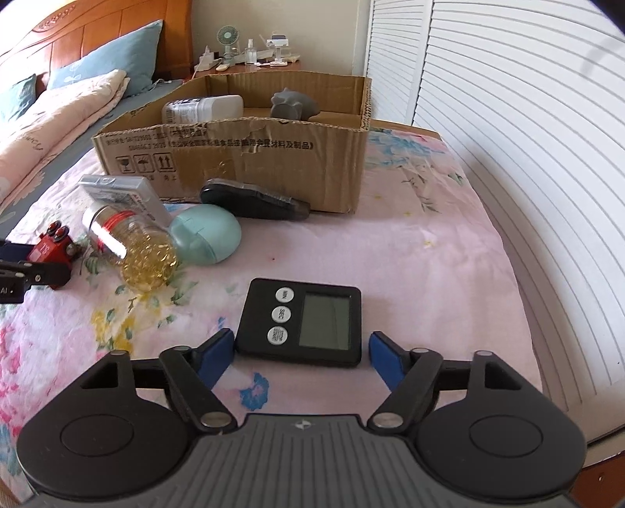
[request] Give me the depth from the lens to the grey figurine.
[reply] Roughly 28.3 centimeters.
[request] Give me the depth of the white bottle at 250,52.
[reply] Roughly 101.5 centimeters.
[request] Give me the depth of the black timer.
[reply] Roughly 15.8 centimeters.
